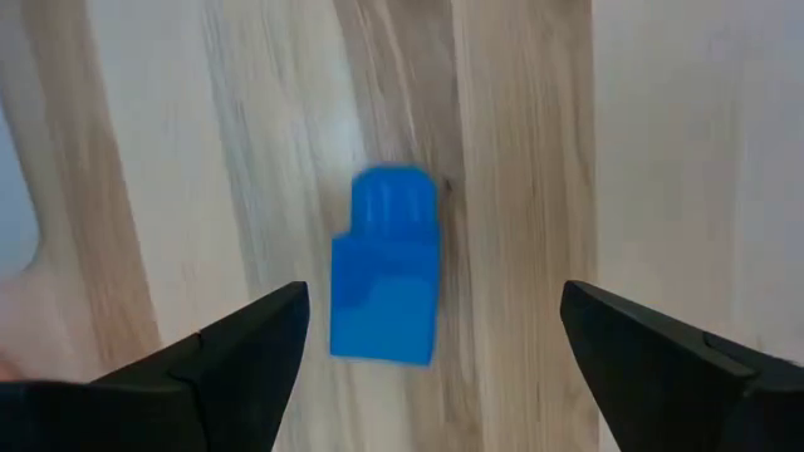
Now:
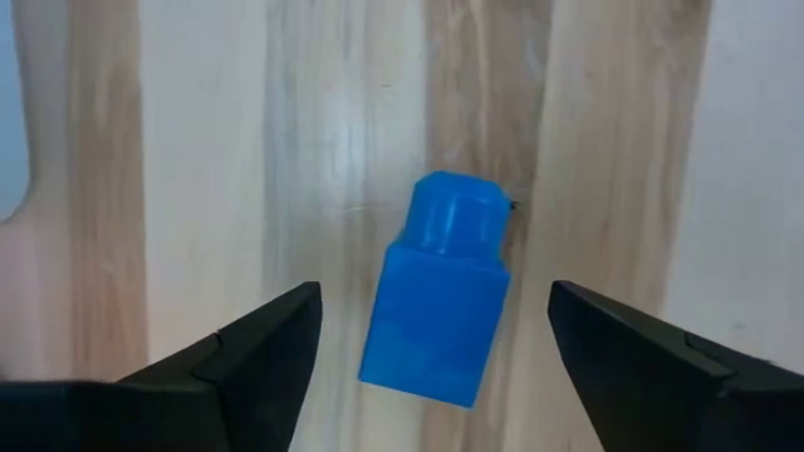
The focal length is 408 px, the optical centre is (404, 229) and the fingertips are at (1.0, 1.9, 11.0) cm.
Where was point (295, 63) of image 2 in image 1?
[239, 93]
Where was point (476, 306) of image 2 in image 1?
[416, 278]
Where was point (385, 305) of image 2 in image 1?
[338, 288]
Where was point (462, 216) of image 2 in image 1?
[396, 203]
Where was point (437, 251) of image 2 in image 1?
[379, 236]
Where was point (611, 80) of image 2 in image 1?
[514, 61]
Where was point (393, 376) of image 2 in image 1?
[358, 346]
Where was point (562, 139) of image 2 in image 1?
[480, 120]
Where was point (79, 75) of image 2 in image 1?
[62, 136]
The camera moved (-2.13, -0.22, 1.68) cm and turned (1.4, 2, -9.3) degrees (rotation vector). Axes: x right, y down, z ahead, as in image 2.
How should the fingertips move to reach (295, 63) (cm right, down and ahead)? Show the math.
Match in image 1: (239, 93)
Lens distortion: small
With the camera's turn undone = (239, 93) rotated by (-1.4, -2, 9.3) degrees = (247, 76)
Disparity in x = 247 - 295 = -48 px
Pixels from centre = 247 - 404 = -157 px
Depth = (focal length * move right - pixels from centre * move ahead) / disparity = (408 * (-2.13) - (-157) * 1.68) / (-48) = (-869.04 - (-263.76)) / (-48) = -605.28 / (-48) = 12.6 cm
Right of the camera = (x - centre x) * depth / focal length = (295 - 404) * 12.6 / 408 = -3.4 cm
Down from the camera = (y - centre y) * depth / focal length = (63 - 229) * 12.6 / 408 = -5.1 cm
Offset = (right, down, depth) - fingertips = (-3.4, -5.1, 12.6) - (1.0, 1.9, 11.0) = (-4.4, -7.0, 1.6) cm
Between the fingers? no
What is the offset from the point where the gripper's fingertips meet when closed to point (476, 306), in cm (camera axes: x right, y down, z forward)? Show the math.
Match in image 1: (416, 278)
Lens distortion: small
With the camera's turn undone = (416, 278) rotated by (-1.4, -2, 9.3) degrees = (393, 288)
Disparity in x = 393 - 476 = -83 px
Pixels from centre = 393 - 404 = -11 px
Depth = (focal length * move right - pixels from centre * move ahead) / disparity = (408 * (-2.13) - (-11) * 1.68) / (-83) = (-869.04 - (-18.48)) / (-83) = -850.56 / (-83) = 10.2 cm
Right of the camera = (x - centre x) * depth / focal length = (476 - 404) * 10.2 / 408 = 1.8 cm
Down from the camera = (y - centre y) * depth / focal length = (306 - 229) * 10.2 / 408 = 1.9 cm
Offset = (right, down, depth) - fingertips = (1.8, 1.9, 10.2) - (1.0, 1.9, 11.0) = (0.8, 0.0, -0.8) cm
Between the fingers? yes
